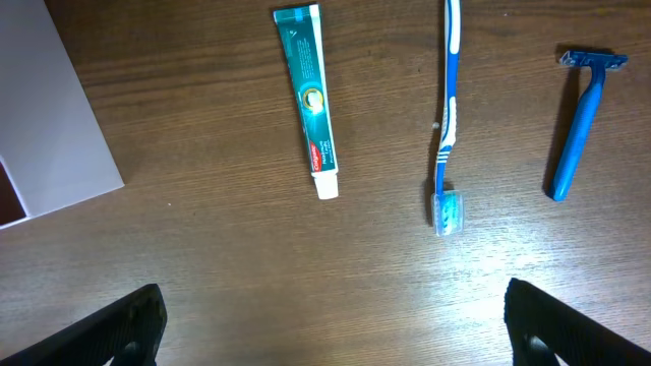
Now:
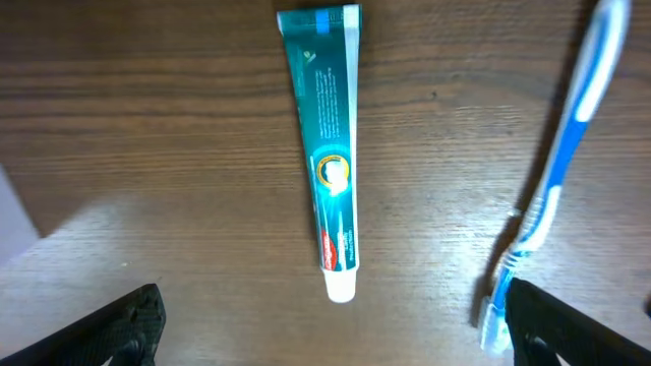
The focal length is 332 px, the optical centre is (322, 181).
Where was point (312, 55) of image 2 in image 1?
[294, 32]
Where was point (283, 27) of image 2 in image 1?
[277, 19]
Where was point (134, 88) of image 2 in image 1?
[187, 68]
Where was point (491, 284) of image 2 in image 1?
[435, 184]
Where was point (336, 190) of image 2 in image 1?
[316, 111]
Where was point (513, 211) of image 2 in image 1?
[434, 124]
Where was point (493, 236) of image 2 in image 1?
[427, 145]
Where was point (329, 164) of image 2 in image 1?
[309, 94]
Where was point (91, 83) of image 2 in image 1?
[159, 68]
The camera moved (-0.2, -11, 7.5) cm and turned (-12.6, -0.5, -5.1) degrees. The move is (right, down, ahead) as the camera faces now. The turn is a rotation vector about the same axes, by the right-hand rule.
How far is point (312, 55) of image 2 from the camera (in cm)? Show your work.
Same point in image 1: (294, 32)
Lens distortion: small
With the camera's turn undone = (294, 32) rotated by (12.6, 0.5, 5.1) degrees = (312, -69)
Shift in y = -69 - 55 = -124 px
Pixels from centre = -69 - 181 = -250 px
Depth = (focal length * move down - pixels from centre * move ahead) / shift = (332 * (-11) - (-250) * 7.5) / (-124) = (-3652 - (-1875)) / (-124) = -1777 / (-124) = 14.3 cm
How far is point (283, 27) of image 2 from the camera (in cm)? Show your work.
Same point in image 1: (277, 19)
Lens distortion: small
With the camera's turn undone = (277, 19) rotated by (12.6, 0.5, 5.1) degrees = (294, -88)
Shift in y = -88 - 27 = -115 px
Pixels from centre = -88 - 181 = -269 px
Depth = (focal length * move down - pixels from centre * move ahead) / shift = (332 * (-11) - (-269) * 7.5) / (-115) = (-3652 - (-2017.5)) / (-115) = -1634.5 / (-115) = 14.2 cm
